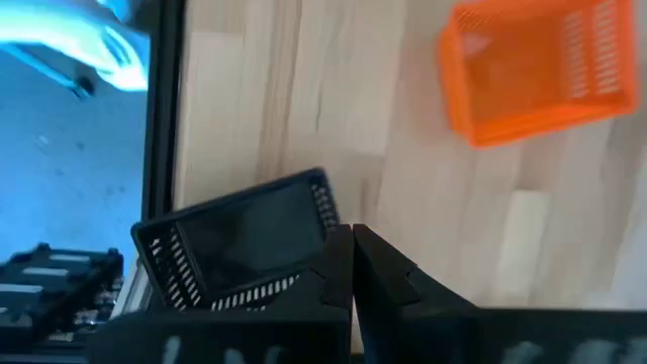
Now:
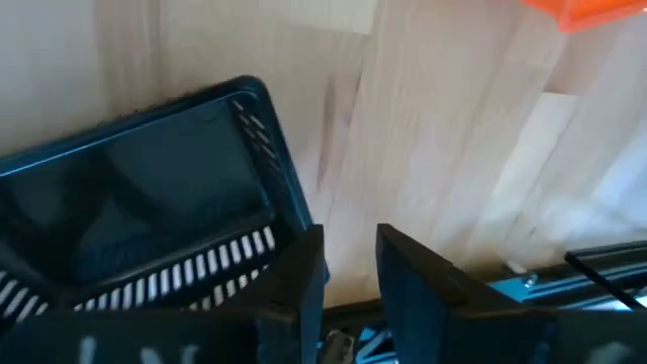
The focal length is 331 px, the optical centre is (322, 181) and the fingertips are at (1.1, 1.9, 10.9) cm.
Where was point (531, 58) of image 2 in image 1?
[495, 169]
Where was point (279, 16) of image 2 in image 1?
[338, 147]
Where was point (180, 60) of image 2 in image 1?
[290, 167]
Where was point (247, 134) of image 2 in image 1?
[318, 207]
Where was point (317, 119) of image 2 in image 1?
[357, 204]
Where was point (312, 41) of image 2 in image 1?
[354, 159]
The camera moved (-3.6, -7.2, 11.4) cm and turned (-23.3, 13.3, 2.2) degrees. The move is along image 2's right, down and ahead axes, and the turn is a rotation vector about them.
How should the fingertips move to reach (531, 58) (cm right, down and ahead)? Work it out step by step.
Match in image 1: (495, 169)
Lens distortion: small
Without the rotation = (495, 169) rotated by (23.3, -13.3, -2.2) degrees = (415, 26)
Disparity in x = 415 - 531 = -116 px
Pixels from centre = 415 - 322 = 93 px
Depth = (focal length * move right - pixels from centre * move ahead) / disparity = (331 * (-3.6) - 93 * 11.4) / (-116) = (-1191.6 - 1060.2) / (-116) = -2251.8 / (-116) = 19.4 cm
Right of the camera ~ 12.4 cm
Down from the camera ~ -7.3 cm
Offset = (right, down, depth) - fingertips = (12.4, -7.3, 19.4) - (1.1, 1.9, 10.9) = (11.3, -9.2, 8.5) cm
Is that point where the fingertips would close? no
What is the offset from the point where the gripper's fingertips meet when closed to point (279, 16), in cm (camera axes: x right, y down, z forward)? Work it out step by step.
Match in image 1: (338, 147)
Lens distortion: small
Without the rotation = (338, 147) rotated by (23.3, -13.3, -2.2) degrees = (252, -6)
Disparity in x = 252 - 279 = -27 px
Pixels from centre = 252 - 322 = -70 px
Depth = (focal length * move right - pixels from centre * move ahead) / disparity = (331 * (-3.6) - (-70) * 11.4) / (-27) = (-1191.6 - (-798)) / (-27) = -393.6 / (-27) = 14.6 cm
Right of the camera = (x - centre x) * depth / focal length = (279 - 322) * 14.6 / 331 = -1.9 cm
Down from the camera = (y - centre y) * depth / focal length = (16 - 181) * 14.6 / 331 = -7.3 cm
Offset = (right, down, depth) - fingertips = (-1.9, -7.3, 14.6) - (1.1, 1.9, 10.9) = (-3.0, -9.2, 3.7) cm
Is that point where the fingertips would close? no
